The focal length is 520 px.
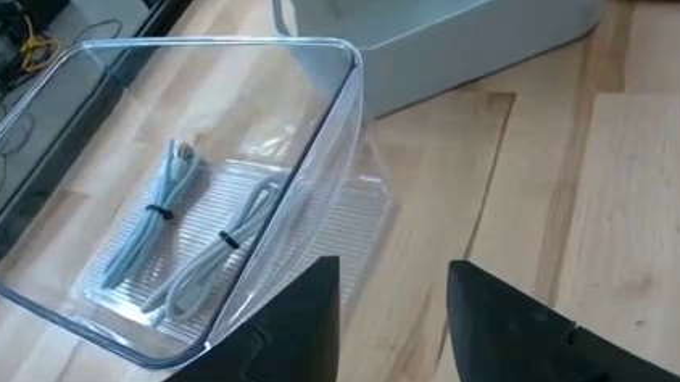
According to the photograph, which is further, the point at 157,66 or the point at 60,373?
the point at 157,66

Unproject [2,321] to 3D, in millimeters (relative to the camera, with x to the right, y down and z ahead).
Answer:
(-242, 94, 374)

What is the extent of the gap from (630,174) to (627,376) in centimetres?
22.6

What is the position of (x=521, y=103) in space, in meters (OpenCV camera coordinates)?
(0.107, -0.051, 0.306)

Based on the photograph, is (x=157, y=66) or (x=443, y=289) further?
(x=157, y=66)

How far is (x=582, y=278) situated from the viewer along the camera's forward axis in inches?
9.34

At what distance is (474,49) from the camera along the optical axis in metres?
0.306

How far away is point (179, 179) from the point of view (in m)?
0.369

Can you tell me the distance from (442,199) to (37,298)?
0.294 m

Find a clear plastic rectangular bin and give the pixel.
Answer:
[327, 73]

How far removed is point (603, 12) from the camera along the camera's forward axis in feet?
1.055

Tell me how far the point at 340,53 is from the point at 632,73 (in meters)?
0.170

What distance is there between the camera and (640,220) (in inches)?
9.50

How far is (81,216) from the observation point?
40.9cm

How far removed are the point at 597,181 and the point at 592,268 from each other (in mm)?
48

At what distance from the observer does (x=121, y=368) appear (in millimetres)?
309

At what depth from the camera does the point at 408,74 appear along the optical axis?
31.5 centimetres

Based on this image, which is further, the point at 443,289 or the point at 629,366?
the point at 443,289
